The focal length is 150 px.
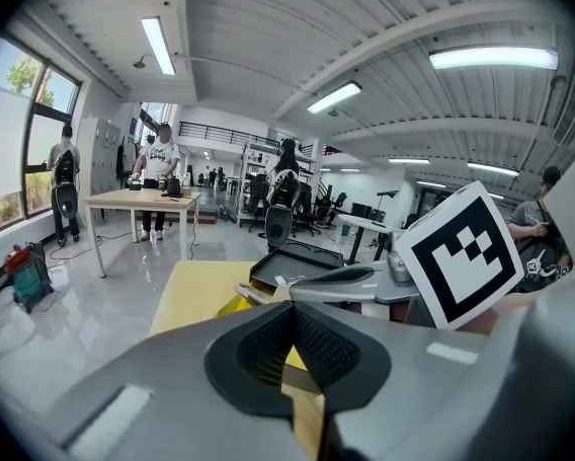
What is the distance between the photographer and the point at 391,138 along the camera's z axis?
353.14 inches

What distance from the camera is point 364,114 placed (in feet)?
24.005

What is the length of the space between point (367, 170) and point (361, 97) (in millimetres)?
8953

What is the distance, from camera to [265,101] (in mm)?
7627

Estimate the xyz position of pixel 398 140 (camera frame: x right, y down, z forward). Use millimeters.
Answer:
(8197, -6826, 8880)

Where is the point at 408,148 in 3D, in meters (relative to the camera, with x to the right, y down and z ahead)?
(9.707, -6.745, 9.475)

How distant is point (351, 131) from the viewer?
9.544 m

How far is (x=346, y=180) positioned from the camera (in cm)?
1438.2

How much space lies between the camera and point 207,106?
24.825 feet

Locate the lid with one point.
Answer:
(299, 262)

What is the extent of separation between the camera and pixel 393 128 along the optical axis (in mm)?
7344

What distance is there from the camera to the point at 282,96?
275.95 inches
